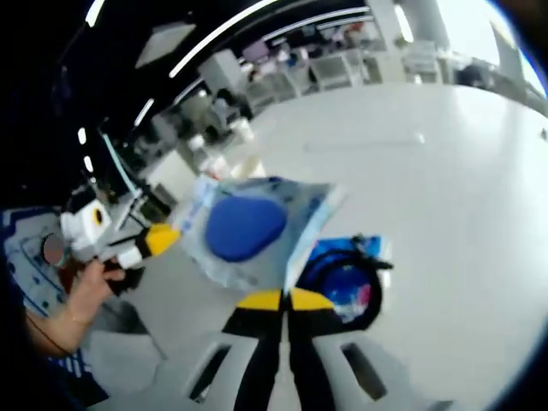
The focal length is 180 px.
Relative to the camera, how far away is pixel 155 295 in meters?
0.33

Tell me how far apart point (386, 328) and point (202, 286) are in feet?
1.00

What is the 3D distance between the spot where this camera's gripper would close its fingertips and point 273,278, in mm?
19

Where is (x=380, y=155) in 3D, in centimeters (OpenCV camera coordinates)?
(20.3, -11.3, 32.5)

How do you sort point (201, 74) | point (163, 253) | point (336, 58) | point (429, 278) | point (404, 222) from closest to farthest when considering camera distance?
1. point (429, 278)
2. point (404, 222)
3. point (163, 253)
4. point (336, 58)
5. point (201, 74)

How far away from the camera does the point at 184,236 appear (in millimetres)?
220

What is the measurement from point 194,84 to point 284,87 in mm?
4083

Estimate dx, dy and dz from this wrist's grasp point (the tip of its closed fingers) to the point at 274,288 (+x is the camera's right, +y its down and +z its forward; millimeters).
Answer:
(-17, 4, 1)

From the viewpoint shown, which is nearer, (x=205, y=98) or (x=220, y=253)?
(x=220, y=253)

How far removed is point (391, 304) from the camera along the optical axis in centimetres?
16.2

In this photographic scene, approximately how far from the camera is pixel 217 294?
0.27m

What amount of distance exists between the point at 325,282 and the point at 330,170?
23.4 centimetres

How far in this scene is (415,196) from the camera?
9.19 inches

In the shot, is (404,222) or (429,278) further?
(404,222)

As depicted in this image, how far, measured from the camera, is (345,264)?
19.2 centimetres

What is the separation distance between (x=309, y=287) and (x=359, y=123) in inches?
17.65

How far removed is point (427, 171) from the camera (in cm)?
24.8

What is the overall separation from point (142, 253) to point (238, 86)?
5578mm

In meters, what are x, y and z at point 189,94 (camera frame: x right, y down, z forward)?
(-2.848, -3.565, 4.272)

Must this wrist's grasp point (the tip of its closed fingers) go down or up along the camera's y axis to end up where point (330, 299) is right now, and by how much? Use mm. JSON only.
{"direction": "down", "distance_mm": 53}

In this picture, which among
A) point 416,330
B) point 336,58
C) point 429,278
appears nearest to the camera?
point 416,330

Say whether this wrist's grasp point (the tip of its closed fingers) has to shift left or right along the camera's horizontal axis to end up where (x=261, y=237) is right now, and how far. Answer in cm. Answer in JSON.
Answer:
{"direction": "left", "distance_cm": 2.9}

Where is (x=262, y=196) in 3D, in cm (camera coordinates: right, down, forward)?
(-2.1, -1.4, 19.3)

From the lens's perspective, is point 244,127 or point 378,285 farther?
point 244,127

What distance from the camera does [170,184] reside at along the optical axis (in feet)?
5.50

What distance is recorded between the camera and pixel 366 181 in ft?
0.98

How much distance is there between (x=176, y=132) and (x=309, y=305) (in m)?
6.15
